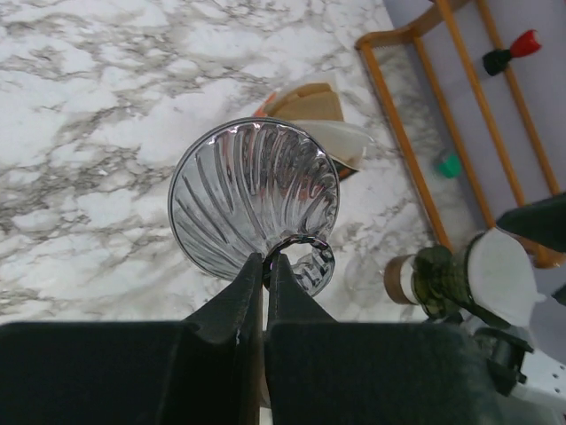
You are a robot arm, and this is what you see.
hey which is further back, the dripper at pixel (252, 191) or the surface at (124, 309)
the surface at (124, 309)
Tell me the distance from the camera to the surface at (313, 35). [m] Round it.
0.62m
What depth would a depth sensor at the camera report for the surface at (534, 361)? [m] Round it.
0.48m
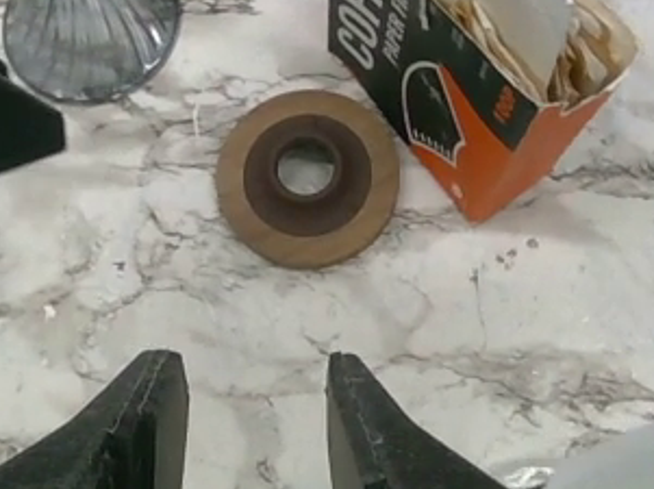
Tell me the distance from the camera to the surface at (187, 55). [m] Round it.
0.50m
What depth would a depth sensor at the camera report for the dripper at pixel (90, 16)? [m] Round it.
0.51m
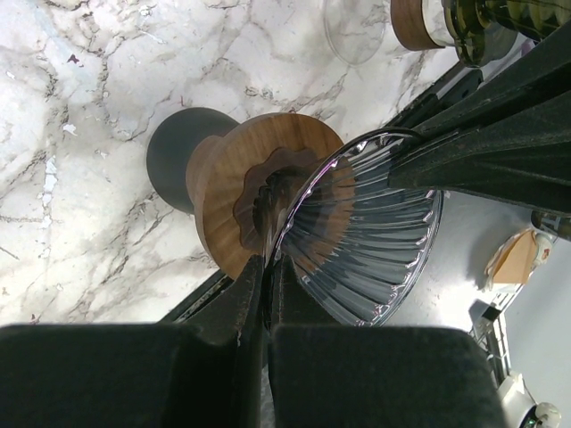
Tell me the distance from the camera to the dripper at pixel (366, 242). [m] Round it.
0.20m
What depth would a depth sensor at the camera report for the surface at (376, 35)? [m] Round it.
0.38m
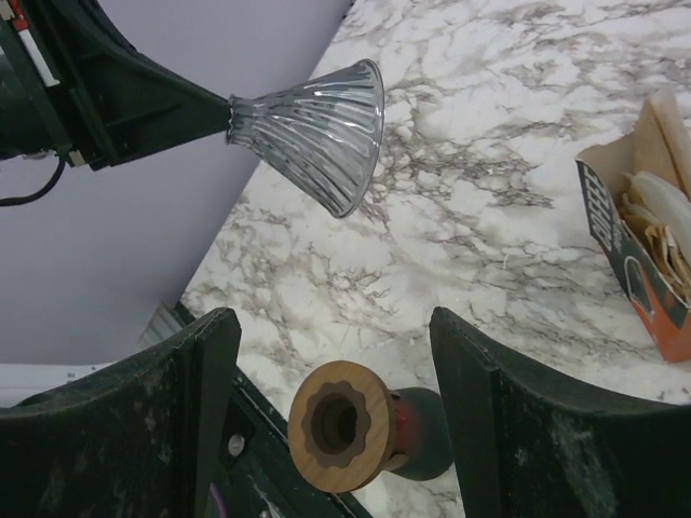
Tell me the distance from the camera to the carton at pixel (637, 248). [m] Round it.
0.28m
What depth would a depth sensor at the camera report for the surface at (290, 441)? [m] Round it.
0.35m
